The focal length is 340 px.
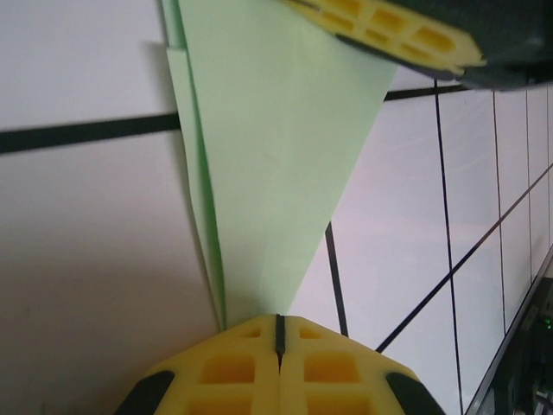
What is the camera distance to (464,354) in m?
0.213

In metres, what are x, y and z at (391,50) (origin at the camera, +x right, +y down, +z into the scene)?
(0.034, -0.046, 0.098)

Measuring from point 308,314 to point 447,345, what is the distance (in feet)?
0.419

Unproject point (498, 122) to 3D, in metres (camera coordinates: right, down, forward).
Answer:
(0.165, -0.064, 0.248)

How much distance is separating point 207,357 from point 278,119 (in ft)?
0.212

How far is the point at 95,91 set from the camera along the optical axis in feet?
0.215

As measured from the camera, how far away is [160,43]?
7.4 cm

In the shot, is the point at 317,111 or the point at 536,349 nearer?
the point at 317,111

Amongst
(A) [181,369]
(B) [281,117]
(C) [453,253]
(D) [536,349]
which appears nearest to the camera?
(A) [181,369]

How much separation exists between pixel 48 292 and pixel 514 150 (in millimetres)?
332

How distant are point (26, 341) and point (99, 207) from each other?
0.026 meters

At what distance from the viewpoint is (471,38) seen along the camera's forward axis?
68mm

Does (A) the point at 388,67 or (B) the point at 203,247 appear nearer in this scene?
(B) the point at 203,247

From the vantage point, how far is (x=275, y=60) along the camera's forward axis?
0.096 meters

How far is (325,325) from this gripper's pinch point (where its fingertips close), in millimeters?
28

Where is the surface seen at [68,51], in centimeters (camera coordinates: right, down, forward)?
(-3.8, -2.9, 6.2)

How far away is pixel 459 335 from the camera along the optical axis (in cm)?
20.5

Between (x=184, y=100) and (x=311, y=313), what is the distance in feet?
0.244

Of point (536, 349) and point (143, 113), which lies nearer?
point (143, 113)

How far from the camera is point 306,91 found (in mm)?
105

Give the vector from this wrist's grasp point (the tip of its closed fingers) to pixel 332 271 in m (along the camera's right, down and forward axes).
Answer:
(0.018, -0.013, 0.024)

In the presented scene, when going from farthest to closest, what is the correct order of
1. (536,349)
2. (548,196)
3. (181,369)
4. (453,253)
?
(548,196) → (536,349) → (453,253) → (181,369)

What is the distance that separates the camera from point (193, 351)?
7.2cm

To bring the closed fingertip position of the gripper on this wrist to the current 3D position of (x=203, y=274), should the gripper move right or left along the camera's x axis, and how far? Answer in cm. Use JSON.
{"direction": "left", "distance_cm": 1.9}

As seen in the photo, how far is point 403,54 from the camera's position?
97 mm

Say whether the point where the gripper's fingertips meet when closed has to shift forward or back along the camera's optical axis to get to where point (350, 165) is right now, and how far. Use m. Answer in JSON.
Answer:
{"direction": "forward", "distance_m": 0.029}
